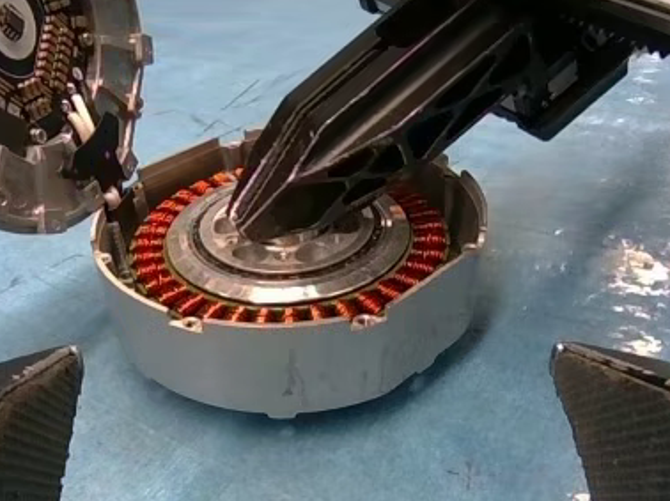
Find the real distance, not the image one, between the spot at pixel (229,475) and the housing at (288,307). (Unit: meters)
0.038

Which lies at a shorter distance from the camera: the spot at pixel (156,206) or the spot at pixel (39,124)?
spot at pixel (39,124)

distance camera the housing at (288,307)
(Unit: meters)
0.149

the depth at the spot at pixel (445,84) in meters?
0.154

So how far is the spot at pixel (445,84) from the spot at pixel (454,356) in meters?
0.064

If I'm looking through this camera, how far away is the spot at pixel (87,7) in meters?
0.175

Note to self: check how much farther the spot at pixel (454,356) is from the camera than the spot at pixel (229,475). (Unit: meters)
0.031

Compute the depth of the spot at pixel (112,307) in camera coordinates. (Unit: meters)
0.154

